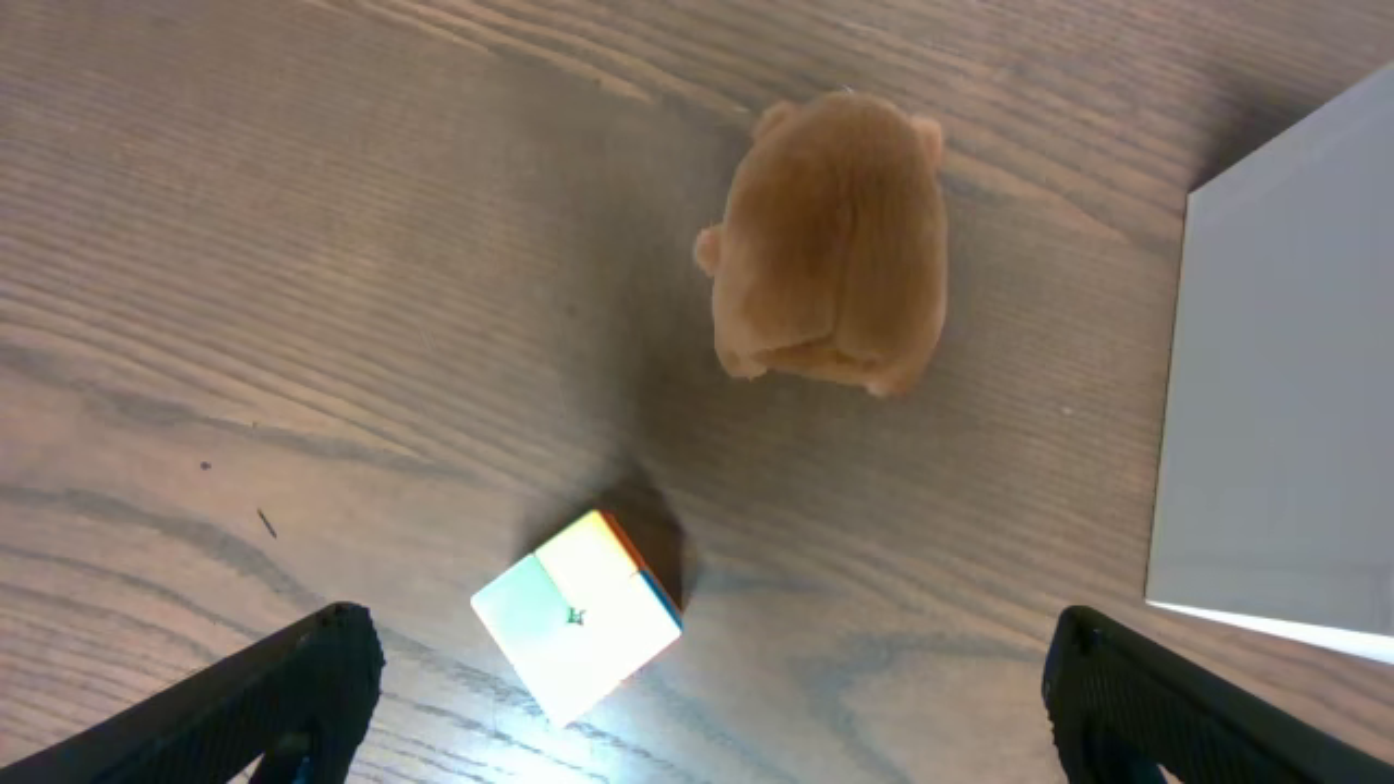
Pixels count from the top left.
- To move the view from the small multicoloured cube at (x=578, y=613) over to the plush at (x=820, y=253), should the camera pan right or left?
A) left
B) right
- B
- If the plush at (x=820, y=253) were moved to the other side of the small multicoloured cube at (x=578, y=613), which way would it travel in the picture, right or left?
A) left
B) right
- A
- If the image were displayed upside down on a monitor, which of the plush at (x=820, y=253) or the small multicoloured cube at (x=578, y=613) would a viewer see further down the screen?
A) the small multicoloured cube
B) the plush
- B
